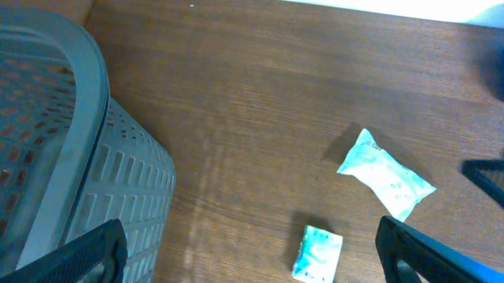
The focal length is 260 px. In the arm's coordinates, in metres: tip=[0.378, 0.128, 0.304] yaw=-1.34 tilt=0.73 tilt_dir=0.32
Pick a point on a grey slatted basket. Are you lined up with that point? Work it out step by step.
Grey slatted basket: at (88, 170)
Spot straight below the gripper: (269, 218)
Error right in the image ≈ -0.103 m
Error up in the image ≈ 0.031 m
Image right, in the arm's axes = (cos(yaw), sin(yaw)) = (cos(-1.34), sin(-1.34)) = (0.229, -0.973)
Image up, in the arm's axes = (-sin(yaw), cos(yaw)) = (0.973, 0.229)
Move = error right × image right + error up × image up = -0.103 × (0.229, -0.973) + 0.031 × (0.973, 0.229) = (0.007, 0.107) m
Target = tip + move = (0.378, 0.128) + (0.007, 0.107) = (0.385, 0.235) m
Distance to move = √(0.007² + 0.107²) = 0.107 m
Lined up (within 0.02 m)? 0.107 ≥ 0.02, so no
